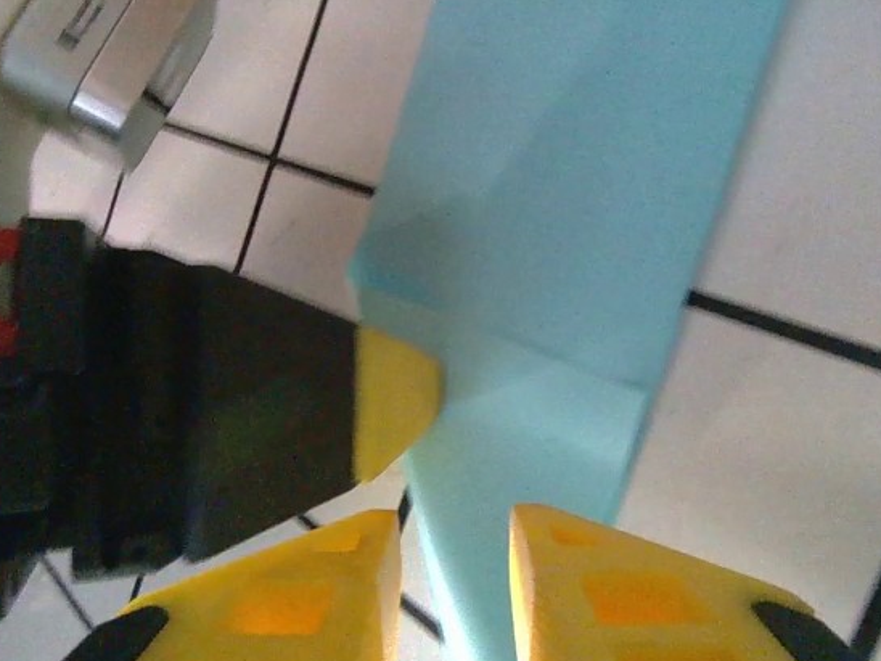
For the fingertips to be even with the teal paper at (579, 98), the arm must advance 9 centimetres.
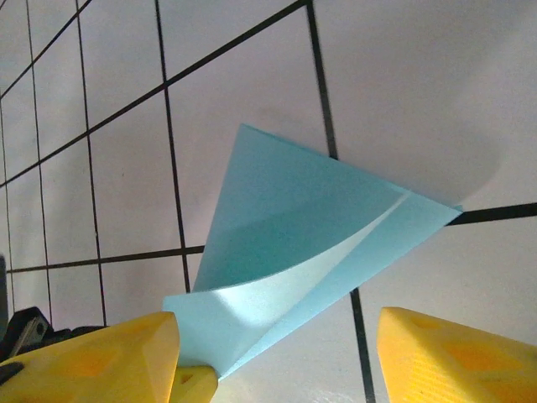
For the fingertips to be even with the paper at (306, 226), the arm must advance 5 centimetres.
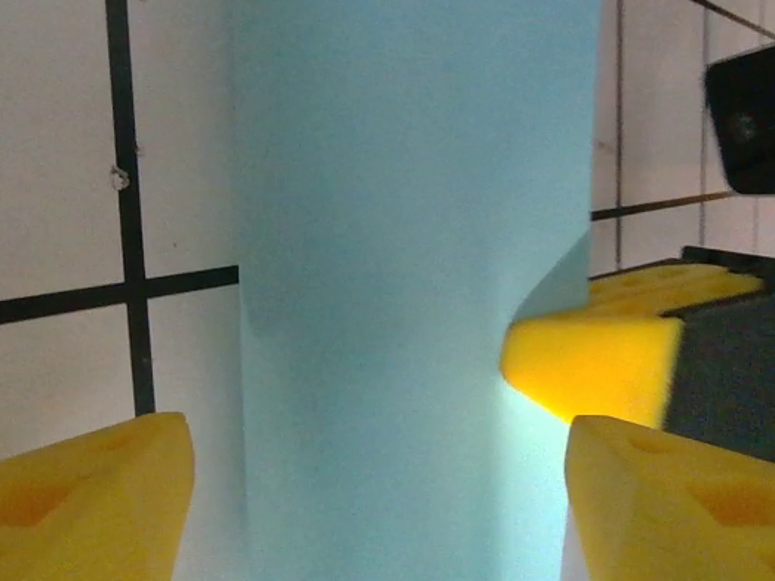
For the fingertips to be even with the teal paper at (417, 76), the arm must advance 7 centimetres.
